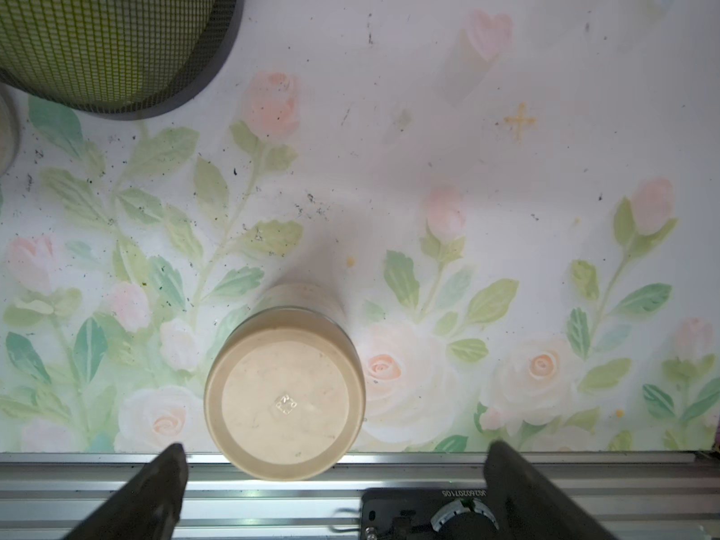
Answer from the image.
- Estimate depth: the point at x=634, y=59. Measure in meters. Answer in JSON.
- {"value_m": 0.284}
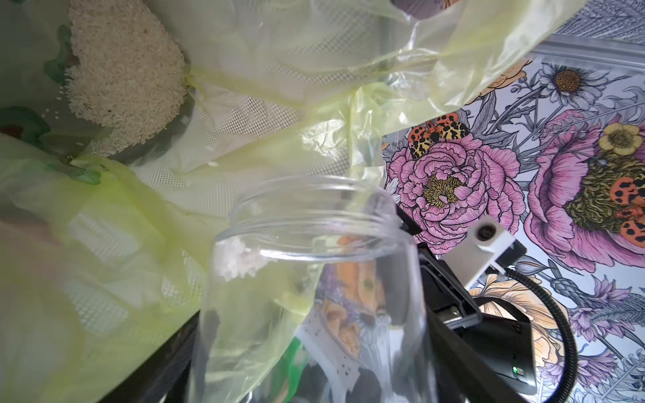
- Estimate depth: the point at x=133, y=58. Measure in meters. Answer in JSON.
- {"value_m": 0.234}
